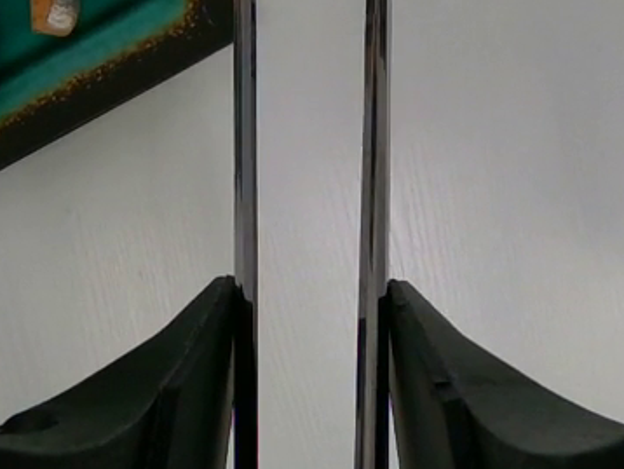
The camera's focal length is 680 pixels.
In terms of distance to the camera, which is greater: the spot at <492, 429> or the spot at <112, 133>?
Answer: The spot at <112, 133>
Is the teal mat at <166, 46> set back farther from the camera than the spot at <400, 295>? Reply YES or NO.
Answer: YES
In this image, is the spot at <391, 197> over 300 mm away from the camera? Reply YES or NO.
Answer: YES
Between the spot at <595, 424> and the spot at <190, 147>, which is nearer the lens?
Answer: The spot at <595, 424>
Guess how far the spot at <135, 380> is from the lens.
Answer: 90 mm
Determine the distance from the spot at <400, 295> to the teal mat at <166, 46>.
Answer: 274 mm
